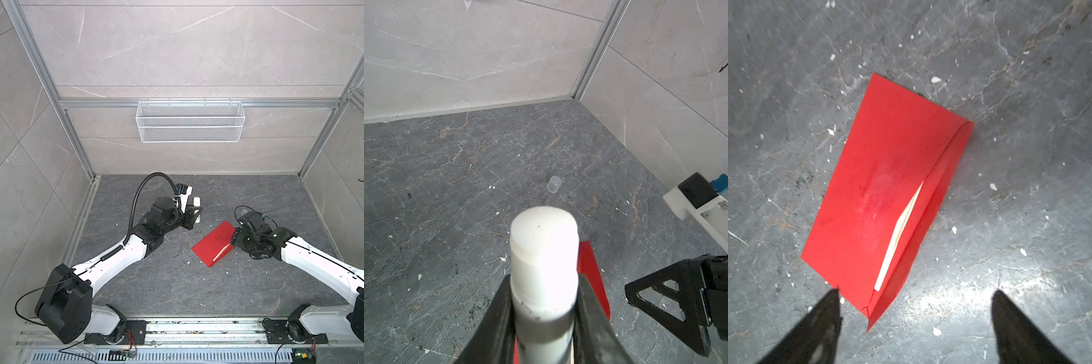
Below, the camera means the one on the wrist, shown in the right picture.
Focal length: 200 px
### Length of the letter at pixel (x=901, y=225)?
21.9 cm

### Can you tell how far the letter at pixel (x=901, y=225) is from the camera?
20.6 cm

